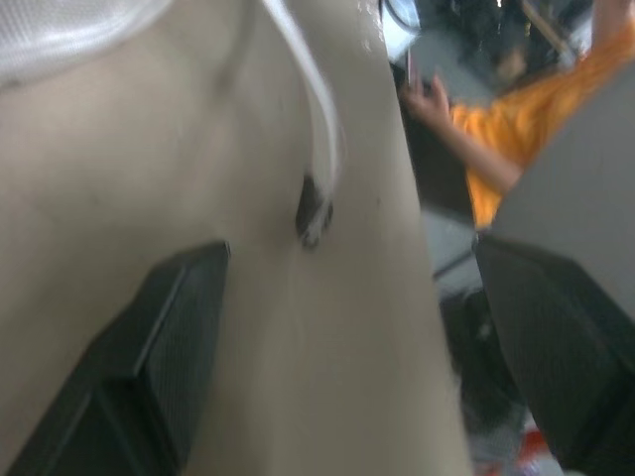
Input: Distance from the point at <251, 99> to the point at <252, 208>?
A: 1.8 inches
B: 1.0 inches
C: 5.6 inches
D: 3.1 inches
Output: A
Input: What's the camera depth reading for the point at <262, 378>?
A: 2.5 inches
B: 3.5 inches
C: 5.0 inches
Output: B
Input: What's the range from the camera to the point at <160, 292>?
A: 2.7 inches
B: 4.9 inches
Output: A
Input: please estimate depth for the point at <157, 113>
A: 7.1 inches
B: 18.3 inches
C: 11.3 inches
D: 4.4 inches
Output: D
